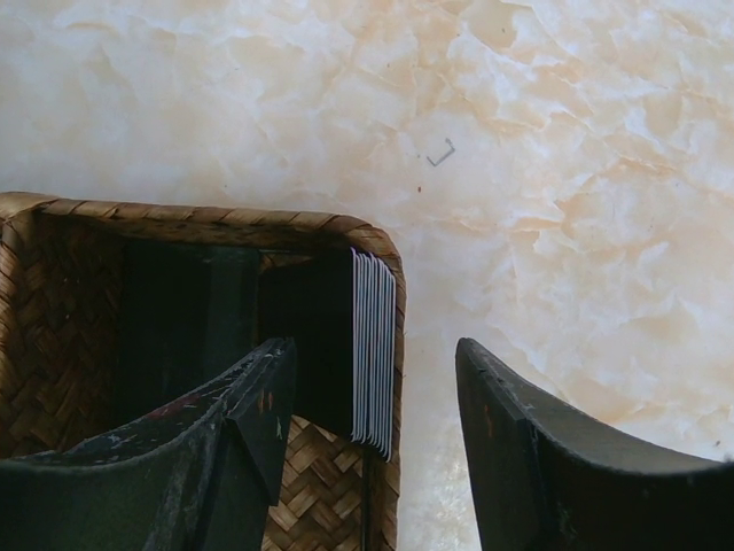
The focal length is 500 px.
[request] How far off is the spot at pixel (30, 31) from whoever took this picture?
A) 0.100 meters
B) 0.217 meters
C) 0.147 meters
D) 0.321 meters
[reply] B
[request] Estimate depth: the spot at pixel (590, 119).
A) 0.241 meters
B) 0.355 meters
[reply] A
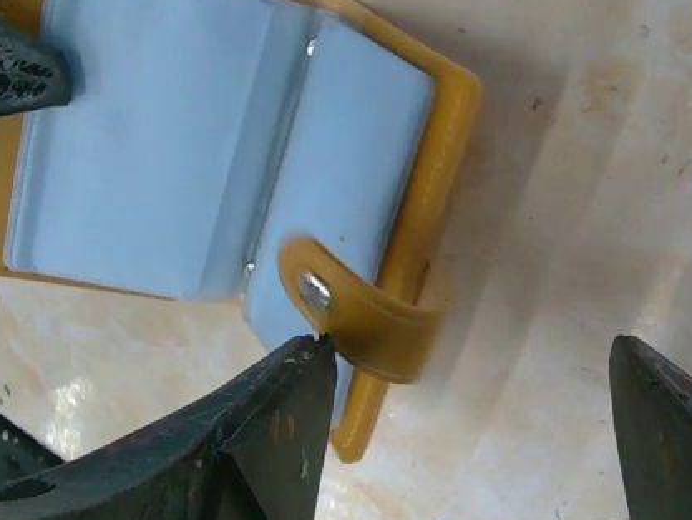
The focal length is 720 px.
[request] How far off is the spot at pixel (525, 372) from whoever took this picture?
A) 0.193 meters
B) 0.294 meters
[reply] A
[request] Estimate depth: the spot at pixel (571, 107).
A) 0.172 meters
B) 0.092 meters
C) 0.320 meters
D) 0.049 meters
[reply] A
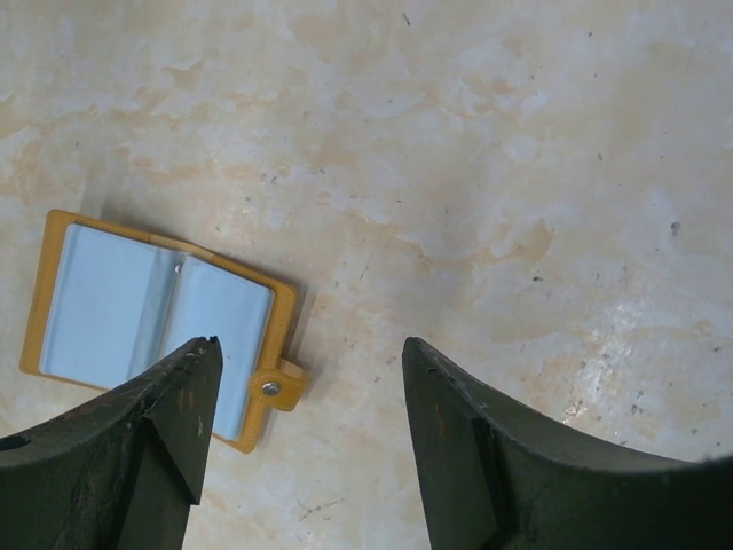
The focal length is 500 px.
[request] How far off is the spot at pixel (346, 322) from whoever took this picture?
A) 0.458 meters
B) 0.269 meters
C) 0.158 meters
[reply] B
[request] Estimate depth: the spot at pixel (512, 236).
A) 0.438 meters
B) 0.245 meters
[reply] B
